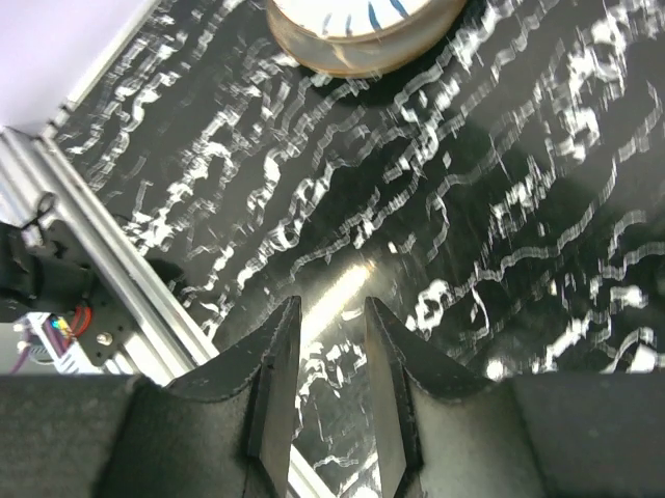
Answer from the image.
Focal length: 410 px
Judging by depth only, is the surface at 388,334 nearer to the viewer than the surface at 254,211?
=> Yes.
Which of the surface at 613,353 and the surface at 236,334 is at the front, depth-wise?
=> The surface at 613,353 sits closer.
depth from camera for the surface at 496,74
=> 14.8 in or so.
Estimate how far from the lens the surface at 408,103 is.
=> About 15.7 in from the camera.
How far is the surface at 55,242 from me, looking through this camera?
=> Maybe 19.9 in.
